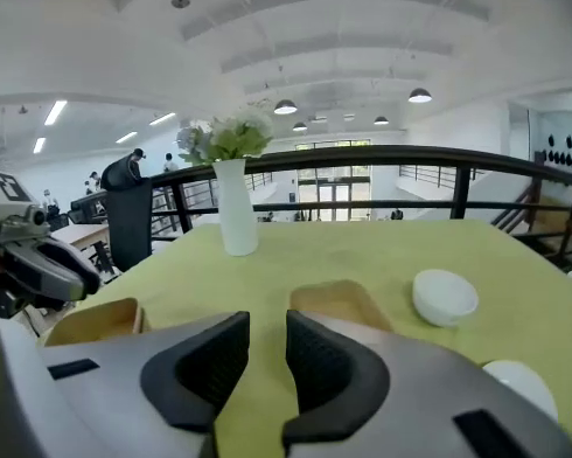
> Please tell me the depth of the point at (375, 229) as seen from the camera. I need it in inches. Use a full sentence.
The distance between the lens and the point at (375, 229) is 20.6 in.
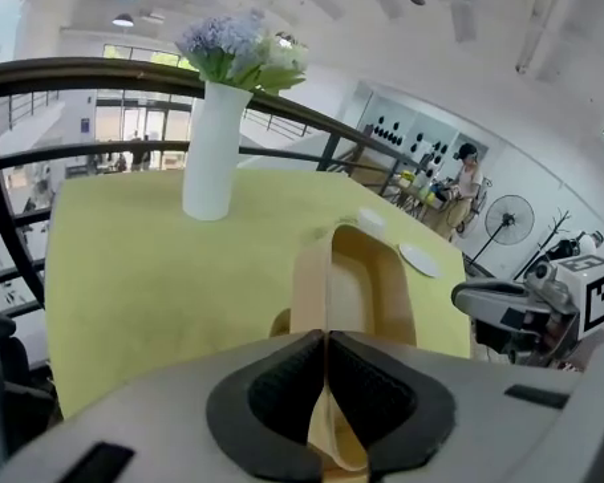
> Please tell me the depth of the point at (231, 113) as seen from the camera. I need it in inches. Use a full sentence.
The distance between the lens and the point at (231, 113) is 10.9 in.
